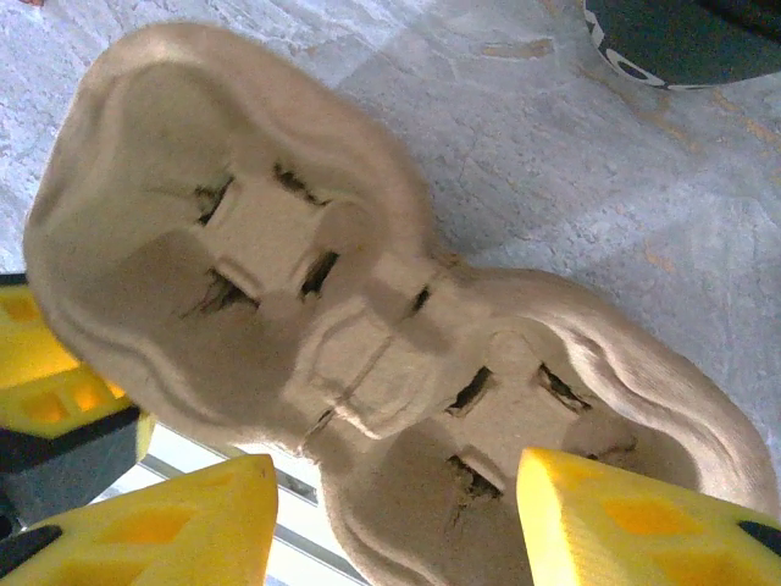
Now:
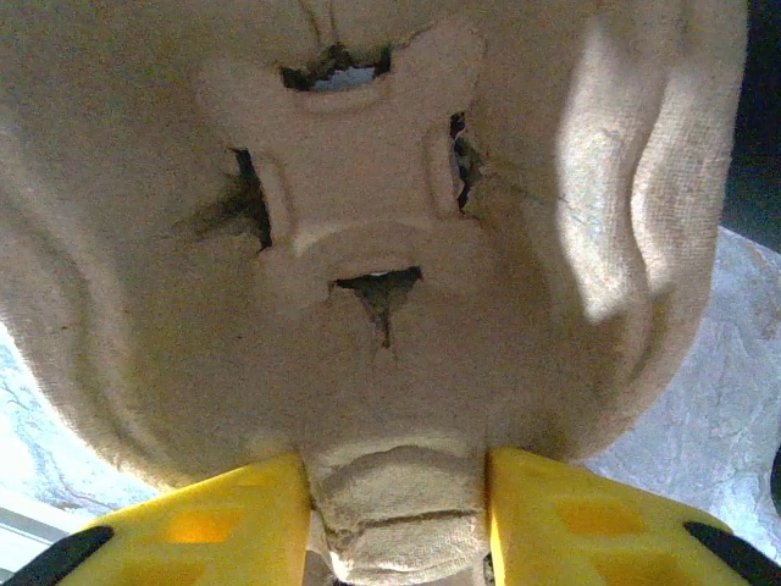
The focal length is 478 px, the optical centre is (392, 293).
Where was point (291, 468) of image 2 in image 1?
moved
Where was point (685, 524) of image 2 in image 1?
on the gripper
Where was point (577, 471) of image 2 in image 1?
on the gripper
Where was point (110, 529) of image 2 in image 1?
on the gripper
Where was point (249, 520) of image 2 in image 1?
on the gripper
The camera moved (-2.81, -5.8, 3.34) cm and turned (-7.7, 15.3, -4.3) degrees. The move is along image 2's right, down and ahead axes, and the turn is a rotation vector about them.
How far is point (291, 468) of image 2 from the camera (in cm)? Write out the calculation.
Same point in image 1: it moved, so can't triangulate
Estimated depth ~ 8.2 cm
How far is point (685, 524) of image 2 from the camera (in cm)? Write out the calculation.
Same point in image 1: it moves with the camera, so can't triangulate
Estimated depth ~ 6.2 cm
